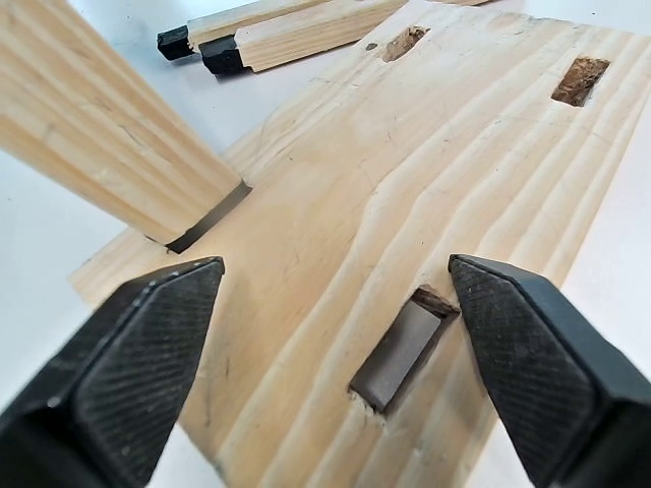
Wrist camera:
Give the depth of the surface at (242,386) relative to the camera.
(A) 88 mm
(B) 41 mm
A
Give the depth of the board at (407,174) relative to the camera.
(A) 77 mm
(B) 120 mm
B
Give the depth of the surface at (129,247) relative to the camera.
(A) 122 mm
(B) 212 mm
A
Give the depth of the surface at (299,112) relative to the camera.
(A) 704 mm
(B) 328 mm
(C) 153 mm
C
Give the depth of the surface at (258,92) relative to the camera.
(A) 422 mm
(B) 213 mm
B
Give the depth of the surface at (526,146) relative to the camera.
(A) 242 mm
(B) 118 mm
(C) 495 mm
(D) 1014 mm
B
